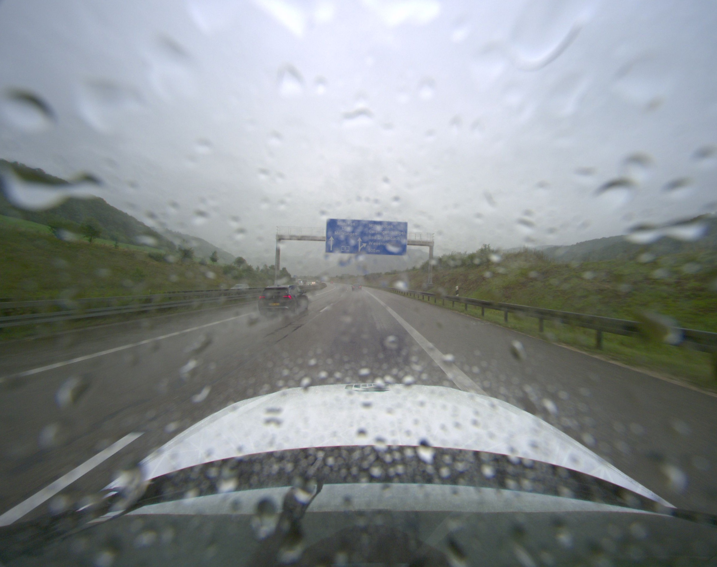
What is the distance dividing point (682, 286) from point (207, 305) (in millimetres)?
23216

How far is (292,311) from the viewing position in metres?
12.2

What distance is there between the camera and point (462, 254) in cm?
4192

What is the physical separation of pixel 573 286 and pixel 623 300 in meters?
3.48

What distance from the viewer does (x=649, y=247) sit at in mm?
11581

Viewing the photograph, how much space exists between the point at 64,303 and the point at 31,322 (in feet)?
4.12

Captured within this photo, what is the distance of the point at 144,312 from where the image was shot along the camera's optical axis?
13.1 m

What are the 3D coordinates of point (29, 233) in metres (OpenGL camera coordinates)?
(-46.84, 6.75, -37.61)

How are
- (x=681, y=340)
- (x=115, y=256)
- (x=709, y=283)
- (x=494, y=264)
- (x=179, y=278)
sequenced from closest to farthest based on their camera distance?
1. (x=681, y=340)
2. (x=709, y=283)
3. (x=494, y=264)
4. (x=115, y=256)
5. (x=179, y=278)

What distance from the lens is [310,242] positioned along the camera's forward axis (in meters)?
35.6

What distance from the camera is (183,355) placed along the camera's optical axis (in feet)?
18.8

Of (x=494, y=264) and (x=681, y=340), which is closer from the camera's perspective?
(x=681, y=340)

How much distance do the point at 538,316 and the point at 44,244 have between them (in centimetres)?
5721

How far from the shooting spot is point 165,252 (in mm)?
59359

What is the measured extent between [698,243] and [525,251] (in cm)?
1777

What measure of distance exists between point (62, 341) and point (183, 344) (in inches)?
265

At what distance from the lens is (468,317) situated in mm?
11111

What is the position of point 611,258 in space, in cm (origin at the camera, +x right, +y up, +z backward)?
(1244, 114, -1346)

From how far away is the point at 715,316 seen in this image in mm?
6940

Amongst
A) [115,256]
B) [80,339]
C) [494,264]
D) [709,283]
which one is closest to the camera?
[709,283]

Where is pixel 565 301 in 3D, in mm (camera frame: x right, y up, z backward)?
(9287, -880, -12338)

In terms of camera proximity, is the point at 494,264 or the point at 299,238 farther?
the point at 299,238

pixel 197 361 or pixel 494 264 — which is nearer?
pixel 197 361
